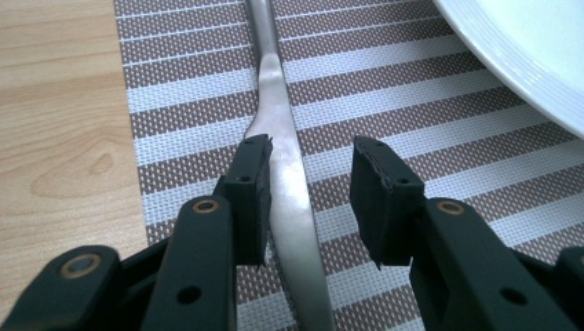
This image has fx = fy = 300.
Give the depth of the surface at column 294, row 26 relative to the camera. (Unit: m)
0.142
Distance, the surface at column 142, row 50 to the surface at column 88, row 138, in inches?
1.7
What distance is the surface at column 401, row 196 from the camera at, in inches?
2.8
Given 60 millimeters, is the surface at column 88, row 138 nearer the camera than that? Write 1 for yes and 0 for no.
0
